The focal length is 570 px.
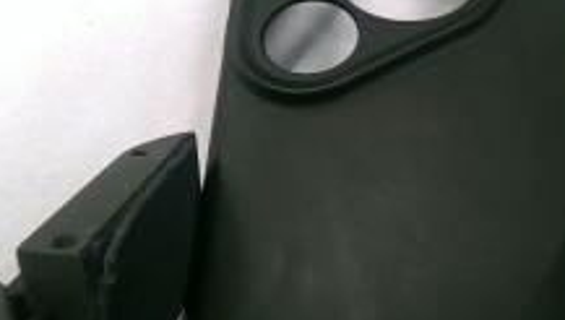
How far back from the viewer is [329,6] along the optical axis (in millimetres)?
107

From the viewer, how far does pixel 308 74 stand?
3.70 inches

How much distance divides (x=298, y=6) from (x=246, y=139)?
31mm

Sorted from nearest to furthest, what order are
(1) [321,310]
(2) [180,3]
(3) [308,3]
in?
(1) [321,310], (3) [308,3], (2) [180,3]

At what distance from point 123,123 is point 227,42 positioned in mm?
31

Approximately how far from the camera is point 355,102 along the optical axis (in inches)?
3.62

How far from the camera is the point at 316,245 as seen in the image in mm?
84

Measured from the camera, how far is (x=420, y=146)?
0.286 feet

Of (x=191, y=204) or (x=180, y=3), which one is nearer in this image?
(x=191, y=204)

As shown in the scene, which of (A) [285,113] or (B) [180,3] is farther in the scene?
(B) [180,3]

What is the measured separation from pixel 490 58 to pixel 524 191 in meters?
0.024

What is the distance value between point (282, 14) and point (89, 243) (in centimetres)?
5.9

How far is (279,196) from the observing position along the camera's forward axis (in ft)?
0.288

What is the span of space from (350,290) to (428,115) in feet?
0.100

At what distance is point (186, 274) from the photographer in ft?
0.281

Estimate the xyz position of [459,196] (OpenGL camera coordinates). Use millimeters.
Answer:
(27, -6, -83)

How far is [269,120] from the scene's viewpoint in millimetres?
93

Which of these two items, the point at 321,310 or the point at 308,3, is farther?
the point at 308,3

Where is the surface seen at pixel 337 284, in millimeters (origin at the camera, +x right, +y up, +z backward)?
(8, -18, -81)

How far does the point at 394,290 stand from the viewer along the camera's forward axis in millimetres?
79

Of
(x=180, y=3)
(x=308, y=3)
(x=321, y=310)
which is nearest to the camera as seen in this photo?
(x=321, y=310)

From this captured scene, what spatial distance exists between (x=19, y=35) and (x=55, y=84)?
17 mm

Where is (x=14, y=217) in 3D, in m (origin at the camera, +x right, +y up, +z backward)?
(-0.049, -0.011, -0.113)
